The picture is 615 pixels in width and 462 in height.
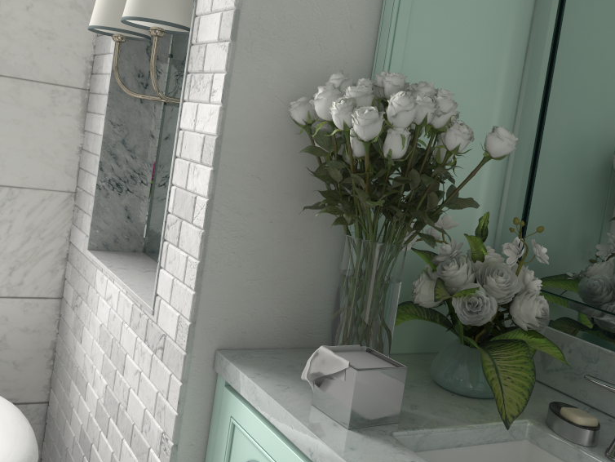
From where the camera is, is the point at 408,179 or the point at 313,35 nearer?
the point at 408,179

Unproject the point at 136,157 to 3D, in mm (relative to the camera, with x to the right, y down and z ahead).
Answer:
(-563, -244, 2375)

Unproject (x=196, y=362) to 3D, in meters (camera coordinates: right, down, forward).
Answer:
(-0.24, 0.28, 1.59)

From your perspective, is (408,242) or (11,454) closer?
(408,242)

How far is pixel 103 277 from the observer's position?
2178 mm

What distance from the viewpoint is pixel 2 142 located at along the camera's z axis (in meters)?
2.43

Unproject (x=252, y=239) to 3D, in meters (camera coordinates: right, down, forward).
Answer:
(-0.12, 0.02, 1.60)

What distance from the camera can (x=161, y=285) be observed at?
1732 millimetres

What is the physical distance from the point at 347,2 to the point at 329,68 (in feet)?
0.51

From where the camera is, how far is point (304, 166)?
163cm

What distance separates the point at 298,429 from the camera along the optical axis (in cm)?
128

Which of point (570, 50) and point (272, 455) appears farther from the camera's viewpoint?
point (570, 50)

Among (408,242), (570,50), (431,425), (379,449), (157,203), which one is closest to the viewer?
(379,449)

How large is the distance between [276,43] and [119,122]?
3.15 ft

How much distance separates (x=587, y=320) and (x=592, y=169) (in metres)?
0.34

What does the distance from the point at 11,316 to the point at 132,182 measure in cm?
67

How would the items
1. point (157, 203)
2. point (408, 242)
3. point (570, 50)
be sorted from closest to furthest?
point (408, 242), point (570, 50), point (157, 203)

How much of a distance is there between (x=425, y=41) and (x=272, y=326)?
75 centimetres

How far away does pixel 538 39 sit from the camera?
1.78 meters

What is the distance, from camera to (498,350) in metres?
1.47

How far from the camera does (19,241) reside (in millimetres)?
2516

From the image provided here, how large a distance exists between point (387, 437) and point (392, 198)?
433 millimetres

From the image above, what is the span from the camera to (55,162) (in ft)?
8.27
